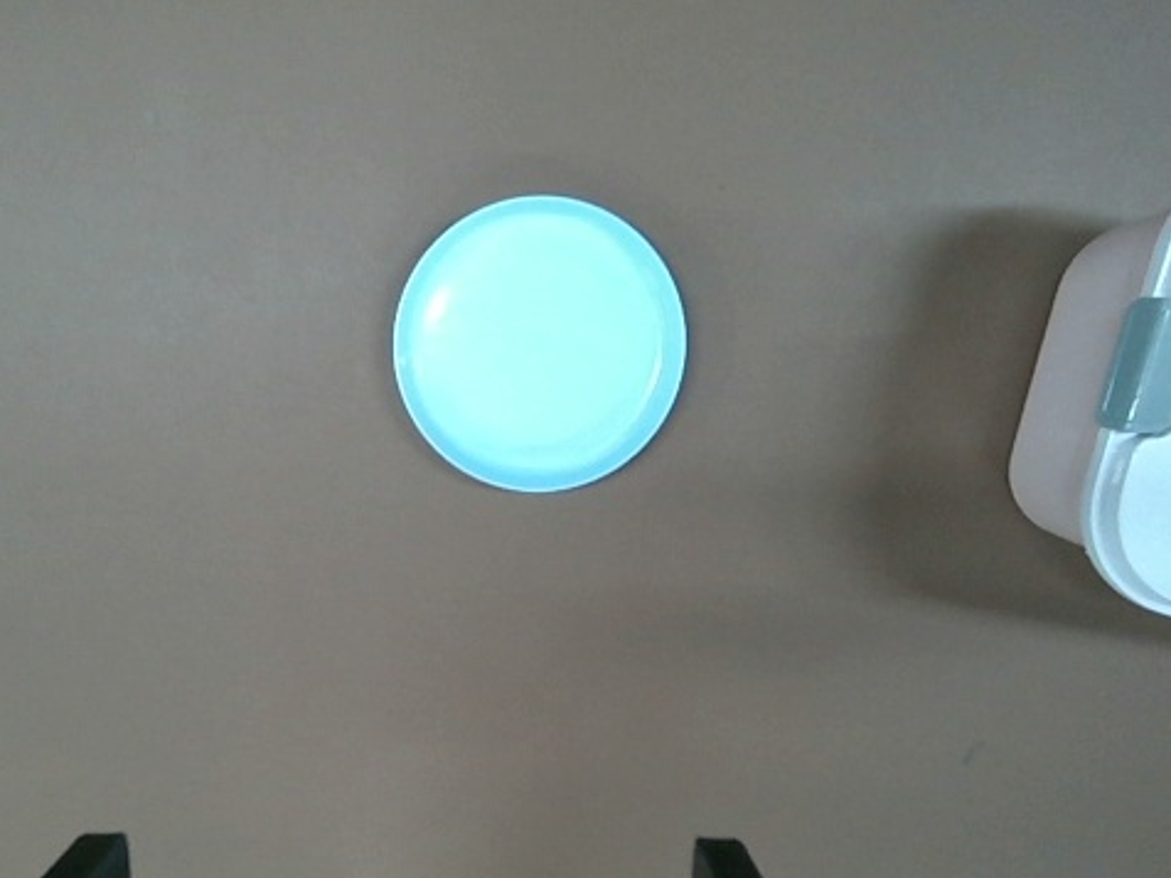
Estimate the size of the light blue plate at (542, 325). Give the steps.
Physical size ≈ 18.4 cm
Opposite edges: (539, 197), (539, 490)
Size in pixels = 490 - 197 = 293 px
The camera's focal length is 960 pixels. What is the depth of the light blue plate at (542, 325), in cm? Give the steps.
Depth = focal length × physical size / size in pixels = 960 × 18.4 / 293 = 60.3 cm
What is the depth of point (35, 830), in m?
0.70
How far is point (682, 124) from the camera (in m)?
0.59
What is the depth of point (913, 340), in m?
0.61
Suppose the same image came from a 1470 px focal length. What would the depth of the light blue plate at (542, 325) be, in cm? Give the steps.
Depth = focal length × physical size / size in pixels = 1470 × 18.4 / 293 = 92.3 cm
